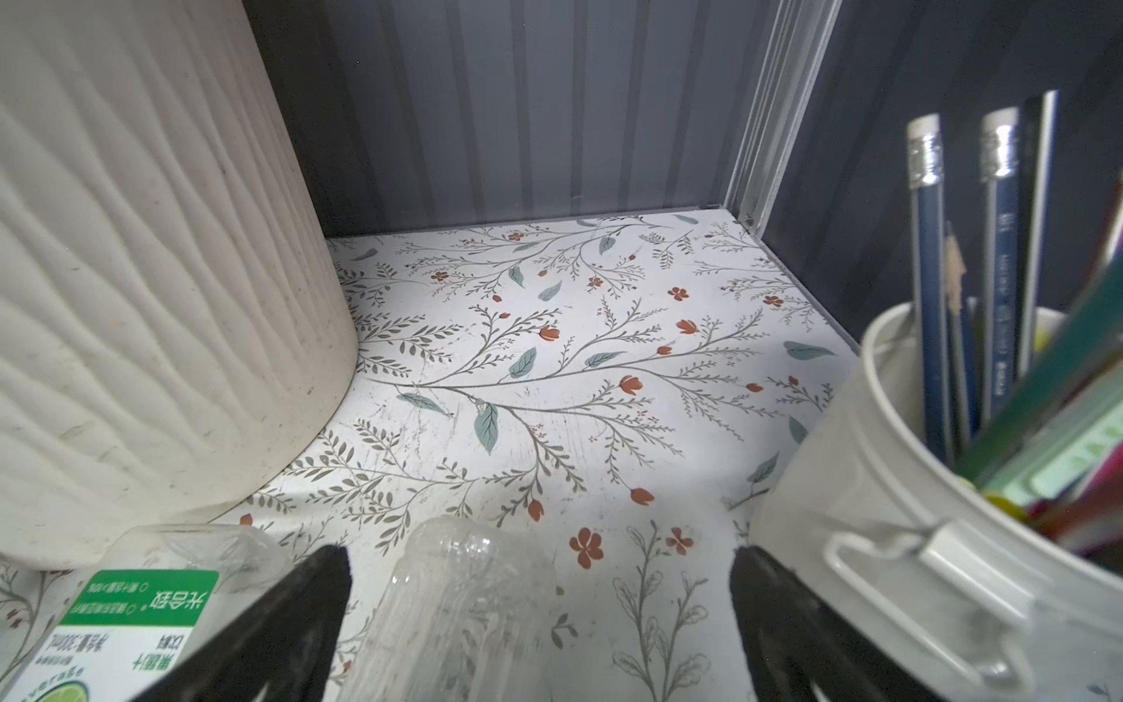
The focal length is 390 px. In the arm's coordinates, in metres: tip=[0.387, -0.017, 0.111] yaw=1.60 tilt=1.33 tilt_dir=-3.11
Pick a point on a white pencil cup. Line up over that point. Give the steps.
White pencil cup: at (988, 610)
Spot straight below the gripper: (542, 676)
Error right in the image ≈ 0.105 m
Error up in the image ≈ -0.009 m (measured parallel to the ground, though from here the point appears above the landing spot)
Image right, in the arm's axes = (cos(yaw), sin(yaw)) = (cos(1.60), sin(1.60)) = (-0.029, 1.000)
Image up, in the arm's axes = (-sin(yaw), cos(yaw)) = (-1.000, -0.029)
Move = error right × image right + error up × image up = 0.105 × (-0.029, 1.000) + (-0.009) × (-1.000, -0.029) = (0.006, 0.105) m
Goal = tip + move = (0.387, -0.017) + (0.006, 0.105) = (0.393, 0.088) m
Length of the move = √(0.006² + 0.105²) = 0.105 m
Already lined up (within 0.02 m)? 0.105 ≥ 0.02, so no
